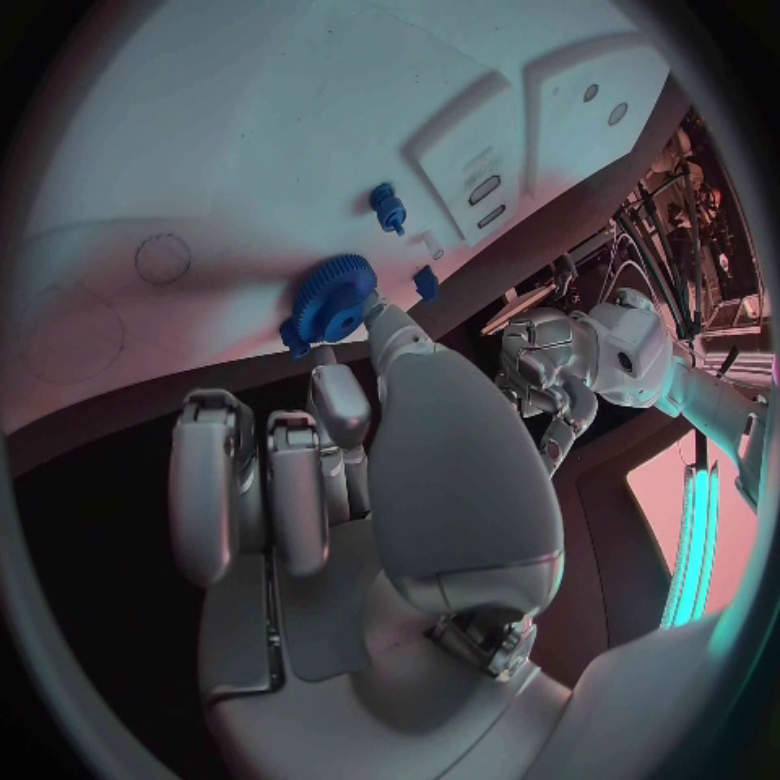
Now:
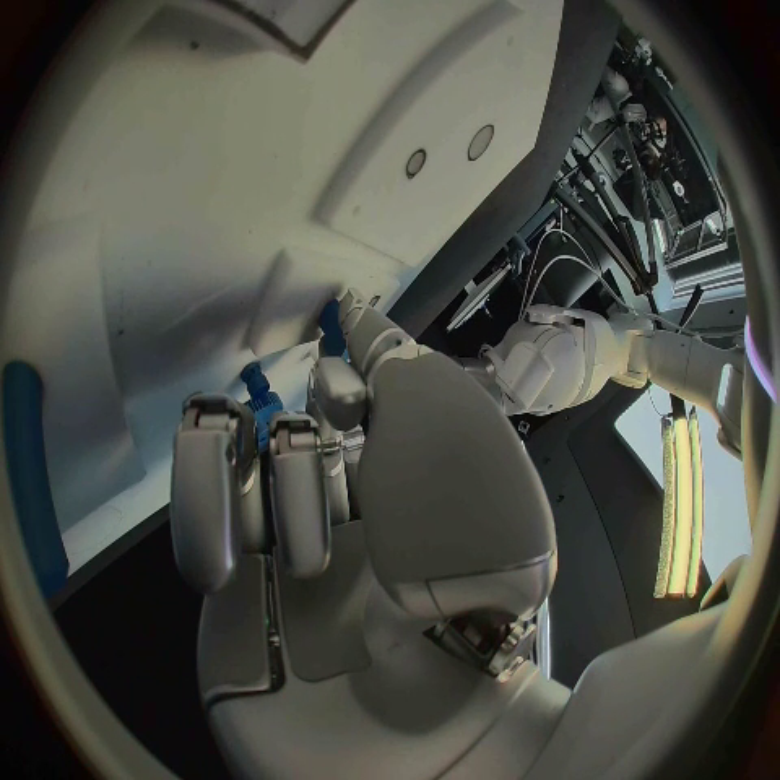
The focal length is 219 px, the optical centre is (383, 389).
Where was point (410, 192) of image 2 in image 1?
[573, 112]
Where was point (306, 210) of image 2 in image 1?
[522, 56]
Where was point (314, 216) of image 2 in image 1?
[522, 68]
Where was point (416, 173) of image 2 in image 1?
[584, 99]
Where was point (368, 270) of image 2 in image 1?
[513, 167]
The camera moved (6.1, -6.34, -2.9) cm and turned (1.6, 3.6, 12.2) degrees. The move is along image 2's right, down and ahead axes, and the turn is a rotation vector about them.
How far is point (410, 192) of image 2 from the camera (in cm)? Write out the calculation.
Same point in image 1: (573, 112)
Lens distortion: too large to triangulate
Depth ≈ 9.3 cm
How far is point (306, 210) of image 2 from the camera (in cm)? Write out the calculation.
Same point in image 1: (522, 56)
Lens distortion: too large to triangulate
Depth ≈ 7.2 cm
